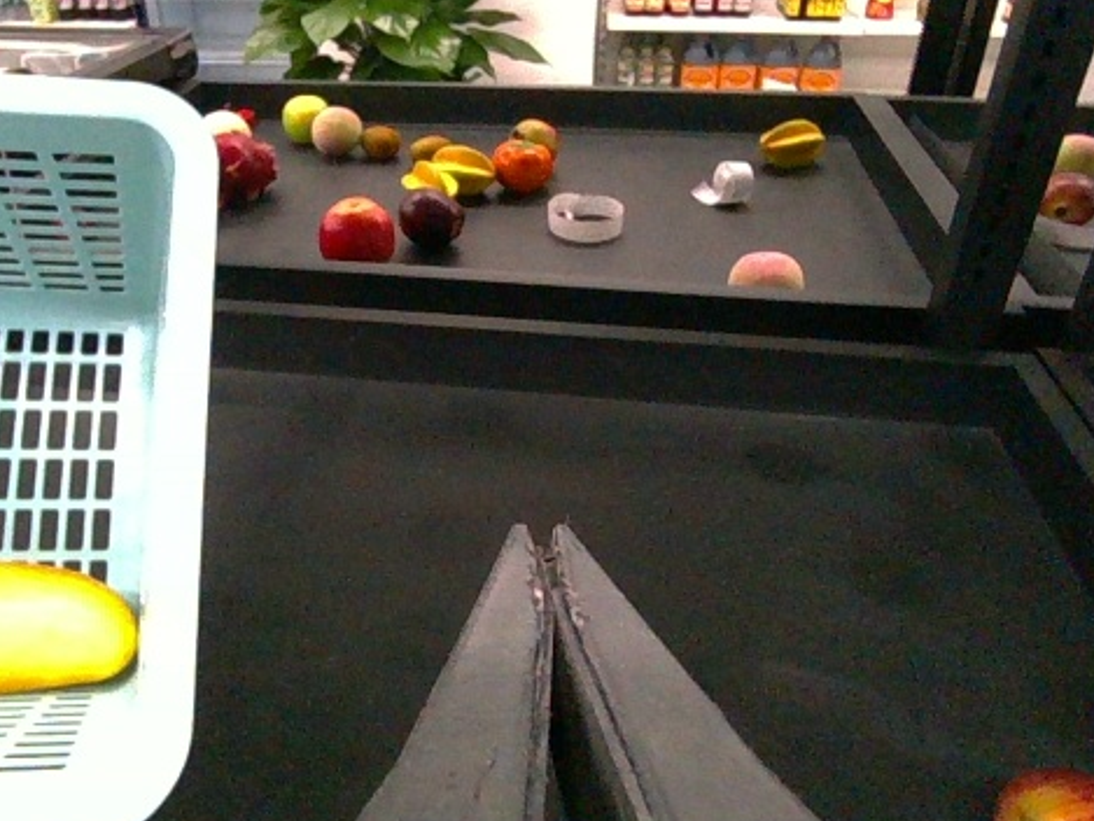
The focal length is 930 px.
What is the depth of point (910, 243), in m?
1.125
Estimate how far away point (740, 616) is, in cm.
65.9
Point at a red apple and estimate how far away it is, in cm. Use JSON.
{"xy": [355, 234], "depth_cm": 108.7}
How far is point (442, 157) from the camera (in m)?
1.298
